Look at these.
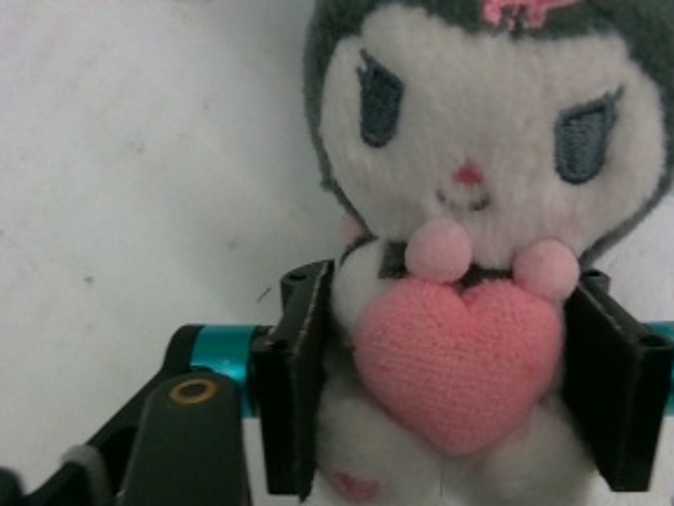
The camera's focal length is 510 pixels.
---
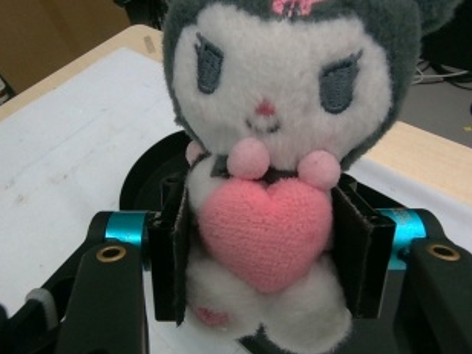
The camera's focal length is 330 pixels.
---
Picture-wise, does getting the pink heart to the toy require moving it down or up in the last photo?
Up
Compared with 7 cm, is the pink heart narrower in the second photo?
Yes
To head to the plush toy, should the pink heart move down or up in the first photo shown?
Up
